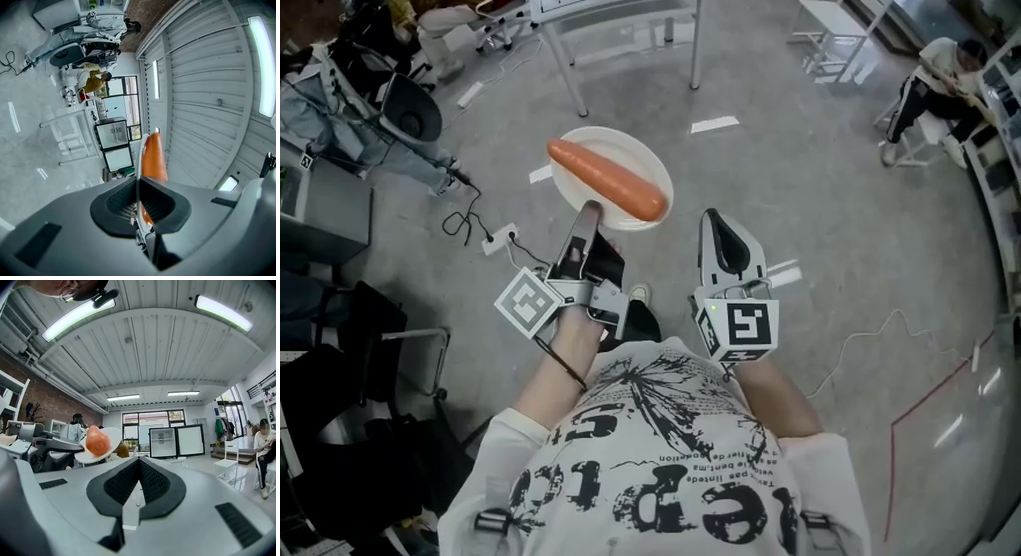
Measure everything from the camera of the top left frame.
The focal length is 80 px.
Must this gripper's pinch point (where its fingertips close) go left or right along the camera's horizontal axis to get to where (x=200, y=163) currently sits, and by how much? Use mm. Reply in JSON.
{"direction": "right", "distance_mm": 1608}

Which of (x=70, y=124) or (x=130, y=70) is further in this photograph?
(x=130, y=70)

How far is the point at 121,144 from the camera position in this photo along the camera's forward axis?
1289 mm

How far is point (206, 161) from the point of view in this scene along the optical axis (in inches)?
62.74

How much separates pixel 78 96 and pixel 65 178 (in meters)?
1.784

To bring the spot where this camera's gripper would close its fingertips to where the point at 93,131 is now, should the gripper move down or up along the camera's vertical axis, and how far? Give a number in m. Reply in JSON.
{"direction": "up", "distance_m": 0.144}

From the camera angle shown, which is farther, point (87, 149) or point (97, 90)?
point (97, 90)

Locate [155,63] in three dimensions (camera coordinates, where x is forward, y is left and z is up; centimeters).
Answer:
(185.5, -52.1, 215.9)

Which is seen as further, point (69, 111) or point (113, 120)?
point (69, 111)

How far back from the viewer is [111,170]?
1231 mm

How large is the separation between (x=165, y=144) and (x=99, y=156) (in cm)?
234.9

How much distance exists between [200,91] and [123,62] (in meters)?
3.518

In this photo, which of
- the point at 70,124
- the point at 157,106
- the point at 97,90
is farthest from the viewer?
the point at 157,106

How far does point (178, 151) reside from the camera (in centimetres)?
254.7

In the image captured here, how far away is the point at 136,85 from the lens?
3718mm

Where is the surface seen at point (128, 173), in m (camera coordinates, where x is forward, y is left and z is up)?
(4.284, 0.517, -1.992)

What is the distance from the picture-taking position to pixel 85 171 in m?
1.971

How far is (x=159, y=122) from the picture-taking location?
328.3cm

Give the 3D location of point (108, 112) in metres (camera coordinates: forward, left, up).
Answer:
(3.572, 1.368, 1.198)

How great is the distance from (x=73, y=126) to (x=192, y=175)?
3099mm

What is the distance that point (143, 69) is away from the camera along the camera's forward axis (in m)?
3.156

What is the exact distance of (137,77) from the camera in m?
3.423

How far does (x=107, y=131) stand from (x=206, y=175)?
2.478 meters

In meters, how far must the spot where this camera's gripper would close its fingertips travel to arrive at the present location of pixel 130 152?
1.223

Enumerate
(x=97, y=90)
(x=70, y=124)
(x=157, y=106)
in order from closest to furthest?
1. (x=70, y=124)
2. (x=97, y=90)
3. (x=157, y=106)

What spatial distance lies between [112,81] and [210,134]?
4306 millimetres

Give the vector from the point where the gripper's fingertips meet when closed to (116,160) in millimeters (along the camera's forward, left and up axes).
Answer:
(1135, 352, -305)
